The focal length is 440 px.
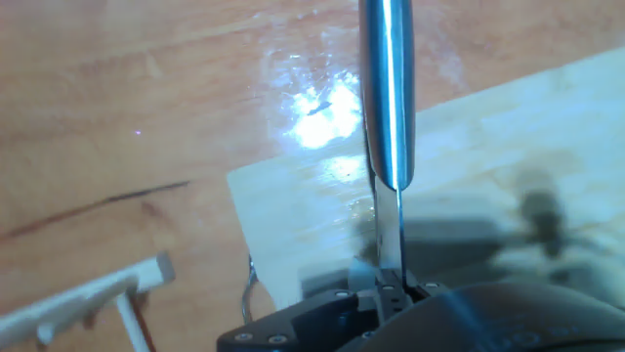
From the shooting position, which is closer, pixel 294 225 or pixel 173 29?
pixel 294 225

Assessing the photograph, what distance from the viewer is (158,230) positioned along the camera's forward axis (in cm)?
33.7

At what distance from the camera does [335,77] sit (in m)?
0.326

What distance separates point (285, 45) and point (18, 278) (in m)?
0.274

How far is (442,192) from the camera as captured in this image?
304 millimetres

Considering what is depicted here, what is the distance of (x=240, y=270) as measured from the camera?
13.08 inches

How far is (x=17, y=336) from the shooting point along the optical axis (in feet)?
1.131

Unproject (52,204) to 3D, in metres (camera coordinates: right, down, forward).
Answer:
(-0.205, 0.021, 0.342)

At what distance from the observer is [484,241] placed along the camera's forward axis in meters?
0.303

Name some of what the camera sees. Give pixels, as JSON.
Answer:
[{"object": "shiny blade", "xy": [388, 98]}]

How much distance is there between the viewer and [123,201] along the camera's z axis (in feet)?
1.109

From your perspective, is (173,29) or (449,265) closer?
(449,265)

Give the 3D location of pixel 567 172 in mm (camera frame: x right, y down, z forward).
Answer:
(167, -4, 298)

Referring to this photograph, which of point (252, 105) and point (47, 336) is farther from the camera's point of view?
point (252, 105)

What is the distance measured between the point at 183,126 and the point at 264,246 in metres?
0.110

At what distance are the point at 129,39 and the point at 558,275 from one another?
0.351 meters

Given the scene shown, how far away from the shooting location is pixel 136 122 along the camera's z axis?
33.7cm

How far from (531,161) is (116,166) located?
0.986 feet
